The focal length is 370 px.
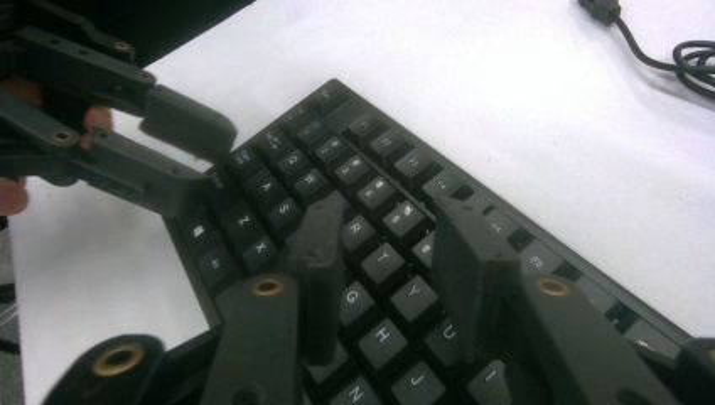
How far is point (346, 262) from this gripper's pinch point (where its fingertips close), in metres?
0.05

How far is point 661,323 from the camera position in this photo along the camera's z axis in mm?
92

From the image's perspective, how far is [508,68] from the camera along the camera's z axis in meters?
0.22

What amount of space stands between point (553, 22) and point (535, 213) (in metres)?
0.14

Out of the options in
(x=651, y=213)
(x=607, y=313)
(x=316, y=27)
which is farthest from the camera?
(x=316, y=27)

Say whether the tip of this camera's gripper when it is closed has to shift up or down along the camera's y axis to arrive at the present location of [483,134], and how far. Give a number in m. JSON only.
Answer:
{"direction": "up", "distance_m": 0.043}

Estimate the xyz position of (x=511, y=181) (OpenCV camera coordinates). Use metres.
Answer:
(0.074, -0.010, 0.176)

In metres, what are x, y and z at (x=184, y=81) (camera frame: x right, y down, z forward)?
(-0.140, -0.098, 0.297)

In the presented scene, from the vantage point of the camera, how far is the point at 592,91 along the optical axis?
0.19m

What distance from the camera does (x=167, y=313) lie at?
0.18 meters

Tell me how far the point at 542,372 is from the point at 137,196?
0.470ft

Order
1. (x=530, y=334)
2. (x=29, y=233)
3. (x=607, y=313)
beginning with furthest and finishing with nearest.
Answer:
1. (x=29, y=233)
2. (x=607, y=313)
3. (x=530, y=334)

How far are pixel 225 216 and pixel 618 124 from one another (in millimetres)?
199

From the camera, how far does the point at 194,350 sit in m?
0.06

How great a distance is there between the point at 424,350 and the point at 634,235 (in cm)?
10.0

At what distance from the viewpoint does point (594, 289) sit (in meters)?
0.12

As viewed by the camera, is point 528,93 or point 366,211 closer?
point 366,211

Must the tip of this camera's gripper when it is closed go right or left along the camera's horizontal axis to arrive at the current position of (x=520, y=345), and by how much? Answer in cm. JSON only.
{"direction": "right", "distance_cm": 2.1}

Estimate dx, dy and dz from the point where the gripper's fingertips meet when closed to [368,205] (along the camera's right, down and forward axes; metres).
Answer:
(-0.004, -0.005, 0.049)

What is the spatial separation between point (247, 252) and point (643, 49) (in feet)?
0.78

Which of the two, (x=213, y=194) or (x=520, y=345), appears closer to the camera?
(x=520, y=345)

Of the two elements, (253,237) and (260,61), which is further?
(260,61)

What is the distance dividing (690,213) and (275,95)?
236 mm

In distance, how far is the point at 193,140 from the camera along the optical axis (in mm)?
178

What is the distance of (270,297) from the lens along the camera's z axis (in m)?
0.07

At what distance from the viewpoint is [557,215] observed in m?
0.16

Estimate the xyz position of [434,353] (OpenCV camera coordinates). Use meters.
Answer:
(0.026, 0.050, 0.122)
